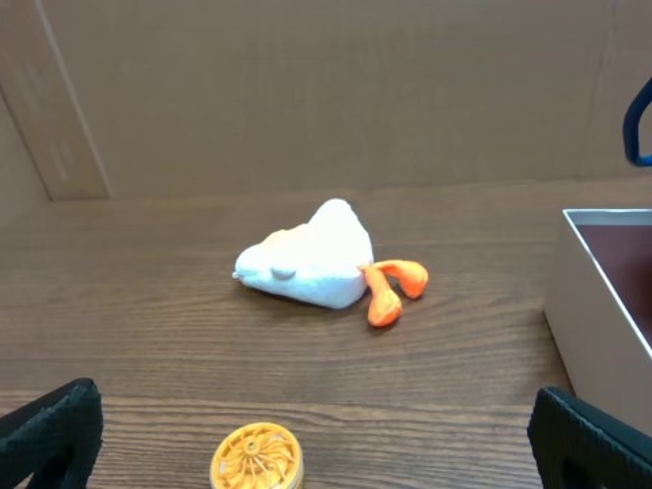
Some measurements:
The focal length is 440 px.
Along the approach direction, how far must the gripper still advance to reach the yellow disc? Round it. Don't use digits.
Ten centimetres
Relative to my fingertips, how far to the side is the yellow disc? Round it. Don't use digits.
Left three centimetres
